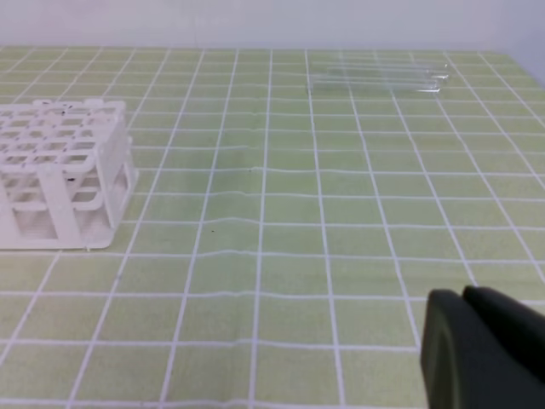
Q1. How far does the camera sit from the surface at x=67, y=356?
A1. around 29.4 cm

Q2. What's the camera depth reading for the surface at x=177, y=162?
A2. around 48.0 cm

Q3. Which is the far one, the surface at x=423, y=39 or the surface at x=537, y=250?
A3. the surface at x=423, y=39

Q4. what depth is the surface at x=301, y=142 at
A4. around 51.4 cm

Q5. I'd like to know which is nearer the camera: the surface at x=108, y=210 or the surface at x=233, y=187.
A5. the surface at x=108, y=210

Q6. Distance of the surface at x=177, y=162 relative to the surface at x=67, y=356?
A6. around 22.9 cm

